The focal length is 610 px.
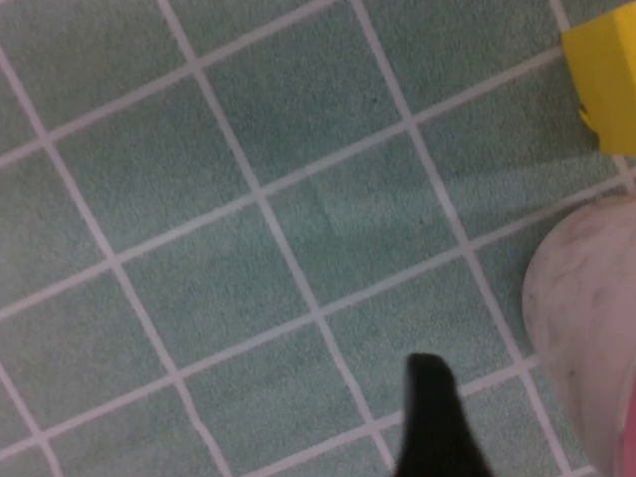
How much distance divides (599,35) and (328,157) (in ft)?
0.290

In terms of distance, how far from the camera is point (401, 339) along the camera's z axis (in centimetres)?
21.4

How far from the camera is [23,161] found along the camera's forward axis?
0.213m

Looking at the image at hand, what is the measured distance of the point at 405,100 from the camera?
207 millimetres

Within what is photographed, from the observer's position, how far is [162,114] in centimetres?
21.0

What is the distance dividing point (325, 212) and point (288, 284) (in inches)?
1.12

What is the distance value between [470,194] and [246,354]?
96 millimetres

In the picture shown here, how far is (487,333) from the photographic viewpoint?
0.699 feet

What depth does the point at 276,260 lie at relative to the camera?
0.213 metres

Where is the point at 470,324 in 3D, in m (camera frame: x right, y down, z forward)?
(0.053, 0.030, 0.213)

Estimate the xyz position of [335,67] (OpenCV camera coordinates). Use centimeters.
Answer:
(0.6, -5.7, 20.7)

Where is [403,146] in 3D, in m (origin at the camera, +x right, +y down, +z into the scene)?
(0.029, -0.031, 0.208)

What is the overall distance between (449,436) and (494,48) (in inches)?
6.14

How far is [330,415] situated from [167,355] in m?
0.062

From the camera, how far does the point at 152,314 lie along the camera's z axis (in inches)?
8.53

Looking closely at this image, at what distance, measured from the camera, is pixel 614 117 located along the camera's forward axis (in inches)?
7.13

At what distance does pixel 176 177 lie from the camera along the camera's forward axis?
212mm
